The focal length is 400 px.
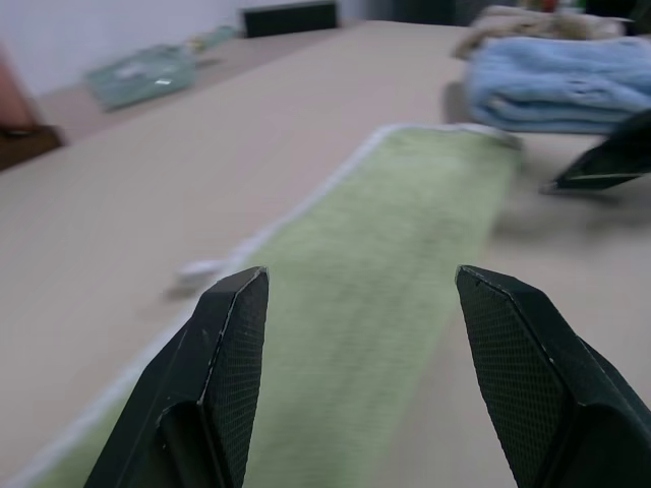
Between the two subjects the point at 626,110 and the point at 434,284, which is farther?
the point at 626,110

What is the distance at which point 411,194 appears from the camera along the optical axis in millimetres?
271

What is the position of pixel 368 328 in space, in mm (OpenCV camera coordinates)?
(20, 38, 185)

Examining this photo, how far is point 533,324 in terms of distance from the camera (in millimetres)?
69

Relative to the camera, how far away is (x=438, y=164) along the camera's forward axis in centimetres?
29.9

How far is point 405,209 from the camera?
258 mm

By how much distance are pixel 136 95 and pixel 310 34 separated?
0.381 m

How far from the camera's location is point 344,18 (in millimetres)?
788

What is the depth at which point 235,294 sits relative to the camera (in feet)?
0.255

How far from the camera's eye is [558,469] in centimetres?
6.1

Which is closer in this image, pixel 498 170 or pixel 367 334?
pixel 367 334

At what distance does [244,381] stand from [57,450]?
125 mm

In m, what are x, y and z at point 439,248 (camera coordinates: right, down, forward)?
(0.064, 0.002, 0.226)

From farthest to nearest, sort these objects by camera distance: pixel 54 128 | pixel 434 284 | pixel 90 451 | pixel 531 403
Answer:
pixel 54 128
pixel 434 284
pixel 90 451
pixel 531 403

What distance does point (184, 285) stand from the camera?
21.5 cm

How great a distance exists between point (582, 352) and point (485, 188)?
22.3 centimetres

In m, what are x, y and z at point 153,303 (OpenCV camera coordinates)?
(-0.088, 0.030, 0.206)

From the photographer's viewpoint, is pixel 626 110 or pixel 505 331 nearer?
pixel 505 331

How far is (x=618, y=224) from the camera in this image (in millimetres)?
228

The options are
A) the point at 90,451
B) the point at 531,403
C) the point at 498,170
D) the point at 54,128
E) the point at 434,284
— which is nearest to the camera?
the point at 531,403

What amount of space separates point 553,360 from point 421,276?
0.149 metres

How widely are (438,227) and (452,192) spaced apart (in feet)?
0.131

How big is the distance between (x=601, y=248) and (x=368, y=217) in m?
0.129
